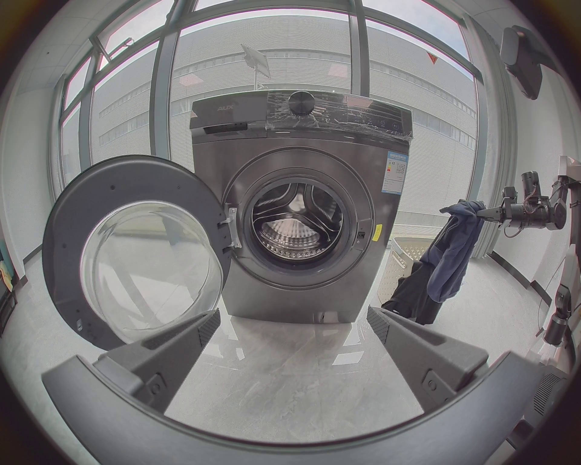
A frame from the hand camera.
What is the distance between the camera and the surface at x=371, y=237?
[1] 44.0 centimetres [2] 67.5 centimetres
1
How far is the surface at x=400, y=322 from where the picture was taken?
[1] 2.4 centimetres [2] 7.0 centimetres [3] 4.1 centimetres
2
What's the depth of the surface at x=374, y=136 in this frame?
[1] 31.6 centimetres [2] 73.5 centimetres [3] 48.2 centimetres
1
What's the length of the vector from the surface at x=332, y=329 to the surface at x=371, y=237?
[1] 46.7 centimetres [2] 21.6 centimetres
1
The surface at x=300, y=317 to the surface at x=400, y=322, how far?
[1] 130.7 centimetres [2] 271.5 centimetres [3] 30.3 centimetres [4] 62.9 centimetres
4
How far back from the lens is the surface at x=201, y=192?
[1] 31.9 centimetres [2] 59.8 centimetres
1
